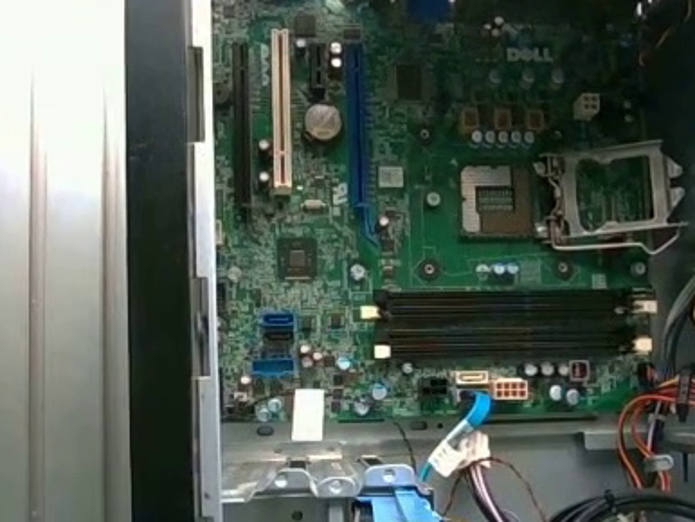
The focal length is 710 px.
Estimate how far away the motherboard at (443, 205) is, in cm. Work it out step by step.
True size ≈ 22.1 cm
Edge pixels: (441, 21), (446, 413)
Apparent size = √((446 - 441)² + (413 - 21)²) = 392 px
Depth = focal length · true size / apparent size = 710 · 22.1 / 392 = 40.0 cm
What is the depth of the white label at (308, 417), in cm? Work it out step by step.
True size ≈ 2.5 cm
Edge pixels: (308, 389), (308, 441)
Apparent size = 441 - 389 = 52 px
Depth = focal length · true size / apparent size = 710 · 2.5 / 52 = 34.1 cm
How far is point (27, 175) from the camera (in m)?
0.40
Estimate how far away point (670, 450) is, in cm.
38.4
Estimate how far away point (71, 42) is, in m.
0.40
